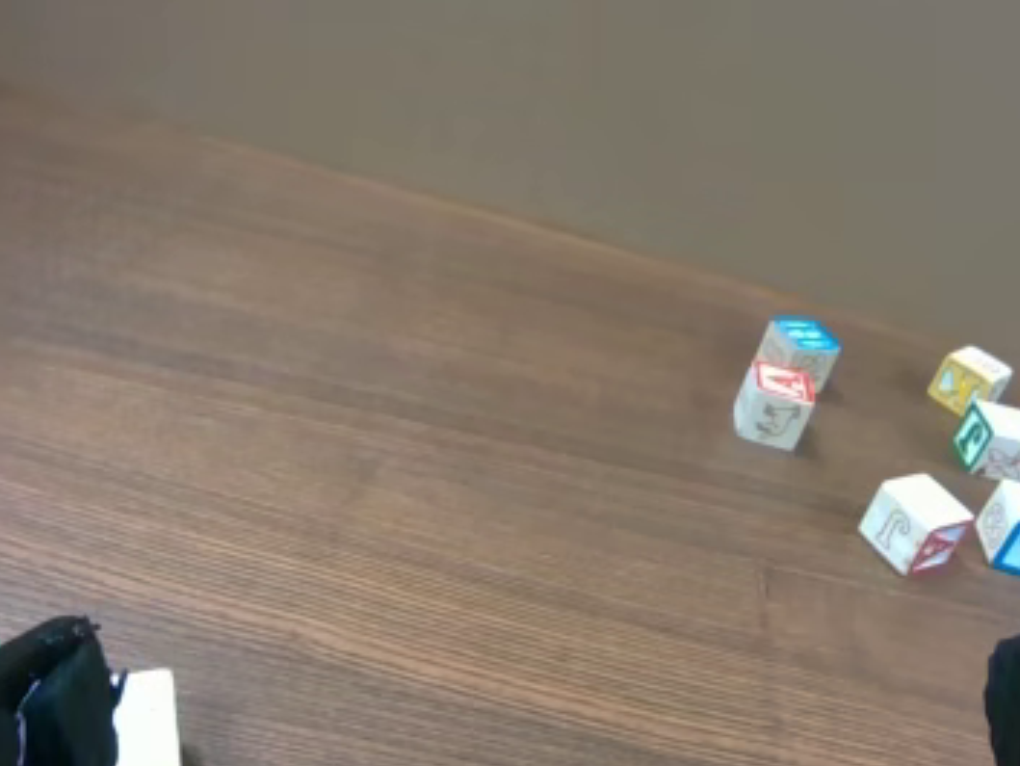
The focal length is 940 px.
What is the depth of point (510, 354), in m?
0.474
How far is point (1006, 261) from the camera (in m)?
0.605
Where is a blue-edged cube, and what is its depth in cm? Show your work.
Location: (801, 345)
Opposite edges: (770, 330), (833, 365)
Size in pixels = √((833 − 770)² + (365 − 330)²) = 72 px
True size ≈ 3.9 cm
Distance from the camera = focal length × true size ÷ size in pixels = 940 × 3.9 ÷ 72 = 50.9 cm
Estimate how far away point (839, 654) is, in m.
0.352
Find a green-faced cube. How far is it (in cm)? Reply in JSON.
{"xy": [1001, 443], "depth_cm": 47.5}
